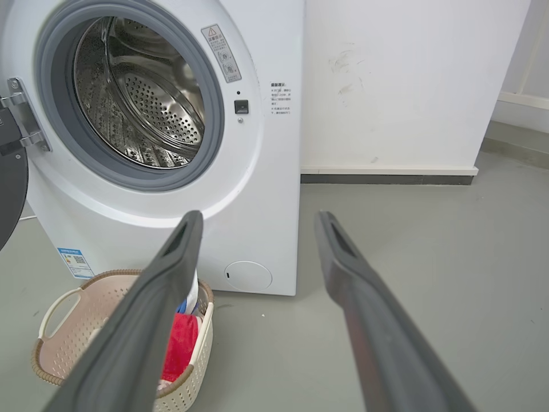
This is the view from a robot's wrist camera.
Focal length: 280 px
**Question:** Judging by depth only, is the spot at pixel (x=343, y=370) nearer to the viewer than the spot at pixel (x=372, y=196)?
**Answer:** yep

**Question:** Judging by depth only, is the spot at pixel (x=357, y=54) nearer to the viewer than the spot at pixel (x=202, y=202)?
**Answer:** nope

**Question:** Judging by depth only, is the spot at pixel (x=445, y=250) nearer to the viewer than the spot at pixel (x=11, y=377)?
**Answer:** nope

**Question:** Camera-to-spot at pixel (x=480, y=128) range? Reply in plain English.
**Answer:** The spot at pixel (x=480, y=128) sits about 102.6 cm away.

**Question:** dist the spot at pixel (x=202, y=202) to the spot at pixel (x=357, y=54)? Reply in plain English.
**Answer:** Approximately 71.7 cm.

